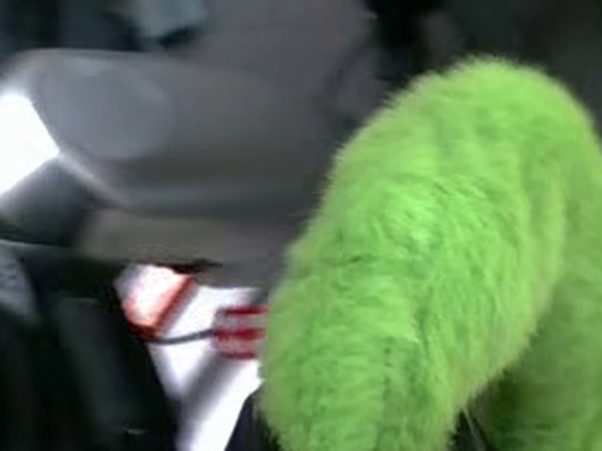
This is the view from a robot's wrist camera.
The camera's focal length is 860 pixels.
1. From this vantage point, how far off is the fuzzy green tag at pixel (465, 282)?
0.071 metres
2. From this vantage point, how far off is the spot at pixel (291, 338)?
0.072 metres
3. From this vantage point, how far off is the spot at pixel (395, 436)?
0.067 metres
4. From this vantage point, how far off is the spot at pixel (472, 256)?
0.072 metres
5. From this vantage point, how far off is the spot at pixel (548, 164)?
0.084 metres
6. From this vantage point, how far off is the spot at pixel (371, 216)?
0.073 metres
